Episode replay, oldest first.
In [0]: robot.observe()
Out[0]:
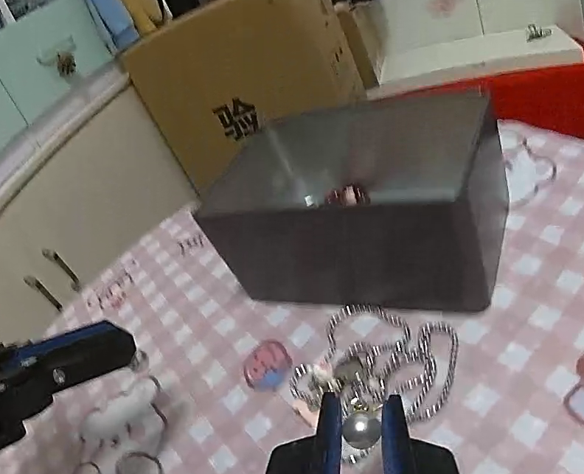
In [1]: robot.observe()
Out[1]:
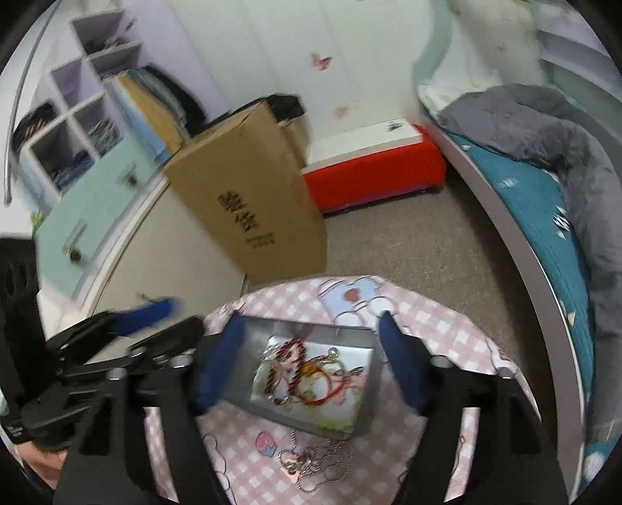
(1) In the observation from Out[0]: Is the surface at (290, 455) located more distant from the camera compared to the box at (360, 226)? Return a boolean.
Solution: false
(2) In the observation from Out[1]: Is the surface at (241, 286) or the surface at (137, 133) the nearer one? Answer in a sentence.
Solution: The surface at (137, 133) is closer.
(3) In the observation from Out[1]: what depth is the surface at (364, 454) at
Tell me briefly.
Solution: 0.164 m from the camera.
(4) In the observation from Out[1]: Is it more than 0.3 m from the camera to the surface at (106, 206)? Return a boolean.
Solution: true
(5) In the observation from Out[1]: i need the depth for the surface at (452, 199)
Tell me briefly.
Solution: 1.211 m from the camera.
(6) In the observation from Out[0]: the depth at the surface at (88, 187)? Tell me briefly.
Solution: About 0.914 m from the camera.
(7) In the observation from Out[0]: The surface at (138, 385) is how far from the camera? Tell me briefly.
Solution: 0.261 m or so.
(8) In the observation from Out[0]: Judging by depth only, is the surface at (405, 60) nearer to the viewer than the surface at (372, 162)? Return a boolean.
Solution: false
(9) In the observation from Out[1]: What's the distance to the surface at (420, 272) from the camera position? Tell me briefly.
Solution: 1.035 m from the camera.
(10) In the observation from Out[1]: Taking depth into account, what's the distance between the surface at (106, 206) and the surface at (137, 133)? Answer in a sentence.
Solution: I'd say 0.394 m.
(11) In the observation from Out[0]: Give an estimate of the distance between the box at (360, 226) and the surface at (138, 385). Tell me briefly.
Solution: Straight line: 0.172 m.
